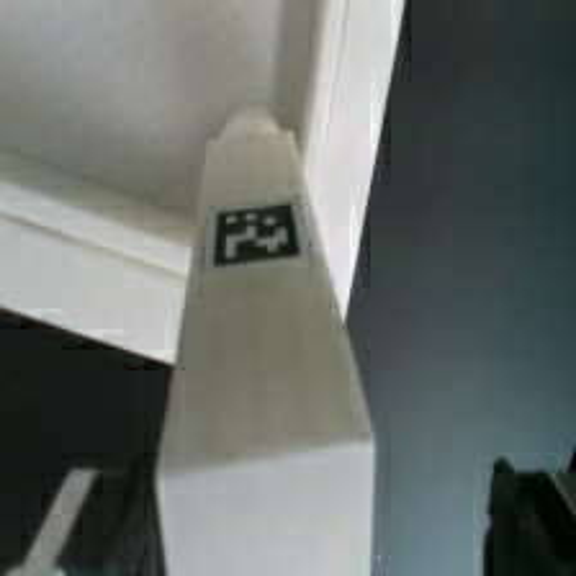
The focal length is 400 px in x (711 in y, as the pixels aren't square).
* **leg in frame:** True
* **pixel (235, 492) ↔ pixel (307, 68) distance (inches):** 6
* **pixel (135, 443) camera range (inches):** 8
